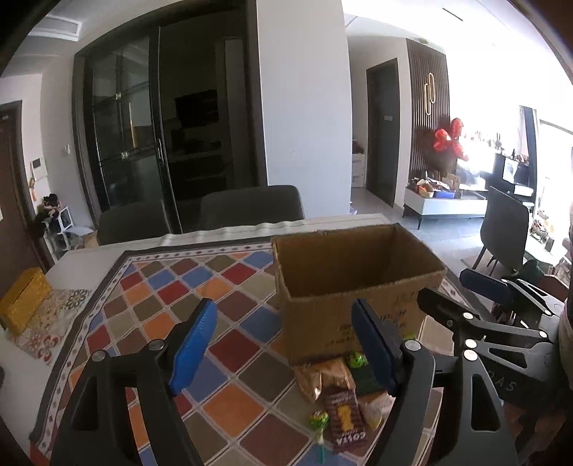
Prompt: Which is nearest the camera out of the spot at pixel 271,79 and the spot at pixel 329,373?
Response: The spot at pixel 329,373.

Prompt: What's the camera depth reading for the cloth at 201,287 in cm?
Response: 47.6 centimetres.

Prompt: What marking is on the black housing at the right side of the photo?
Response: It has a raised circle with a plus-like cross inside it.

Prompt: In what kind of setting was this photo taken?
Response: It was taken indoors, in a room with white walls and a tiled floor.

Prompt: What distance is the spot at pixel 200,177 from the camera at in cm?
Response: 164.6 centimetres.

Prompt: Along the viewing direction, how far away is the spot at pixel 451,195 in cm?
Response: 198.2 centimetres.

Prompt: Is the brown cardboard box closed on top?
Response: No, the top of the box is open.

